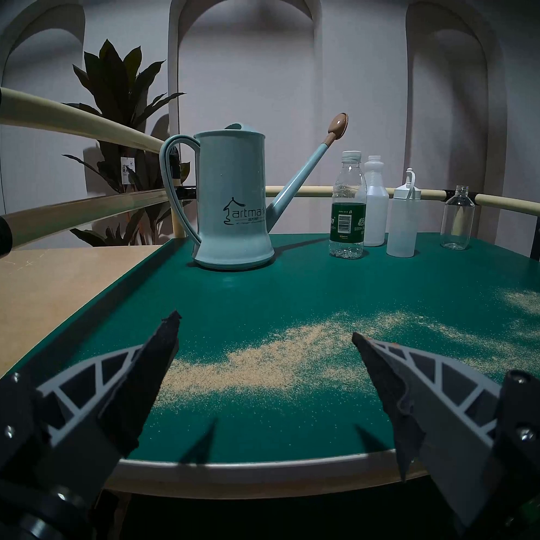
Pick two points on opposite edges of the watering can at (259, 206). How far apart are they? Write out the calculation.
Physical span ~ 19.9 cm
Opposite edges: (252, 129), (265, 262)
Apparent span = sqrt((265 - 252)**2 + (262 - 129)**2) = 134 px
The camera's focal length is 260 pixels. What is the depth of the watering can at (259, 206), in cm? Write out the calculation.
Distance = focal length * physical span / apparent span = 260 * 19.9 / 134 = 38.6 cm
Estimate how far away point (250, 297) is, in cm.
31.8
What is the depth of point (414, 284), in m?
0.356
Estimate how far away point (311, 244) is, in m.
0.586
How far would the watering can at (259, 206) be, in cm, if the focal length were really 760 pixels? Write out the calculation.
Distance = focal length * physical span / apparent span = 760 * 19.9 / 134 = 112.9 cm
